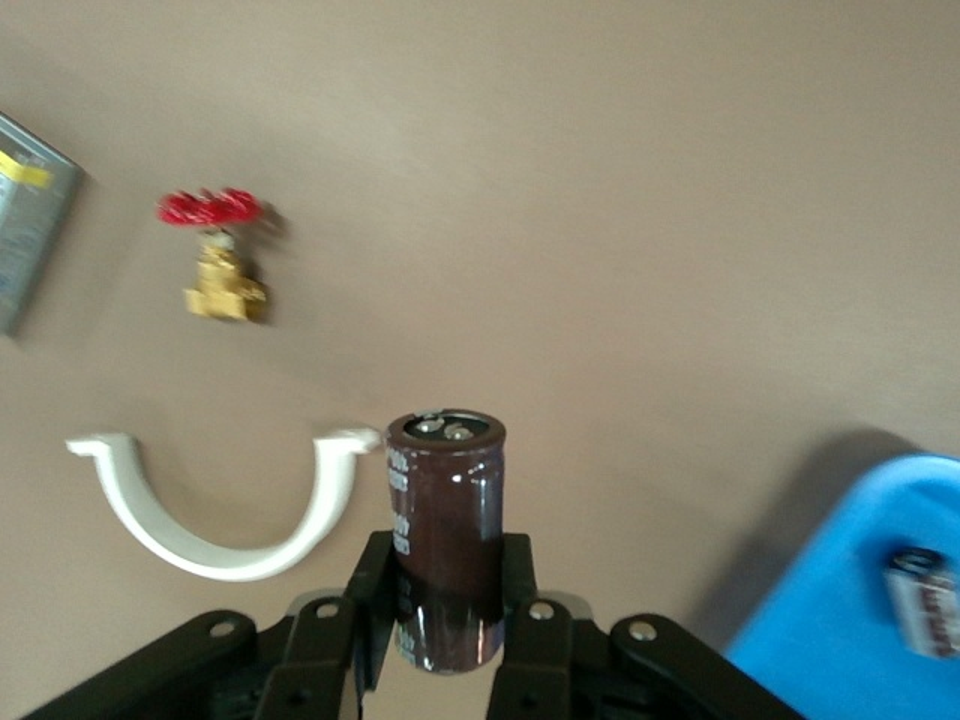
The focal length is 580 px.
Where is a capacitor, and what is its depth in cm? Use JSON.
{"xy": [447, 540], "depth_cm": 13.8}
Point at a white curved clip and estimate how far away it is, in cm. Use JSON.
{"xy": [225, 563], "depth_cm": 37.2}
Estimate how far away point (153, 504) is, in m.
0.387
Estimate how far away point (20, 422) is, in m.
0.400
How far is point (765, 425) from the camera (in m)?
0.317
